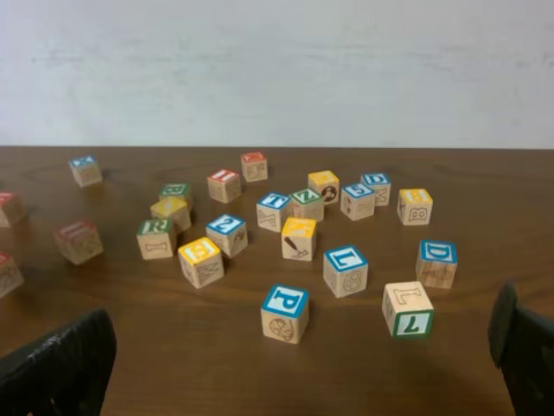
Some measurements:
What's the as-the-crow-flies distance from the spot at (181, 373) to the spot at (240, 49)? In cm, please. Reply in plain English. Straight-line distance, the spot at (181, 373) to the spot at (240, 49): 45.2 cm.
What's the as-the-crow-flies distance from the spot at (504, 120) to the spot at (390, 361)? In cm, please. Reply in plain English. Straight-line distance, the spot at (504, 120) to the spot at (390, 361): 47.7 cm.
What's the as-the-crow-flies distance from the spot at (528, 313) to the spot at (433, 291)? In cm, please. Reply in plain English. Straight-line distance, the spot at (528, 313) to the spot at (433, 291): 27.1 cm.
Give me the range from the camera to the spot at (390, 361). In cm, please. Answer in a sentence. Seen from the camera, the spot at (390, 361) lies at a depth of 27.6 cm.
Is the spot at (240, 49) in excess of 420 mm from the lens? Yes.
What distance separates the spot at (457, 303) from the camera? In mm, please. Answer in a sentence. The distance between the lens and the spot at (457, 303) is 318 mm.
